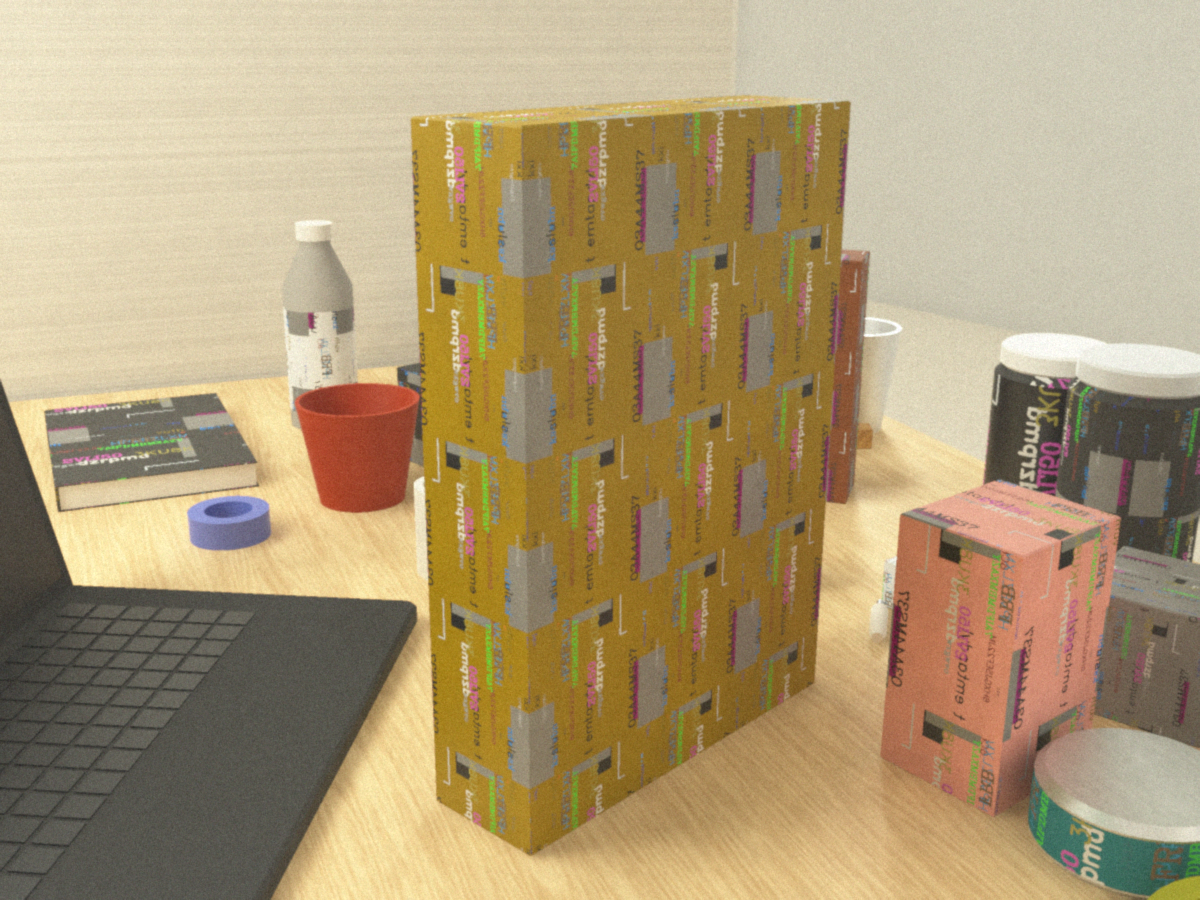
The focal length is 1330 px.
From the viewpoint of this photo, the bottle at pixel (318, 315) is 43.3 inches away.
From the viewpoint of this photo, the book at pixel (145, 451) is 39.9 inches away.
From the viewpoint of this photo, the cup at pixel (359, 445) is 36.3 inches away.
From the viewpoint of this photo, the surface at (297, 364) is 44.0 inches away.
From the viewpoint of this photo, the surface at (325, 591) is 32.2 inches away.
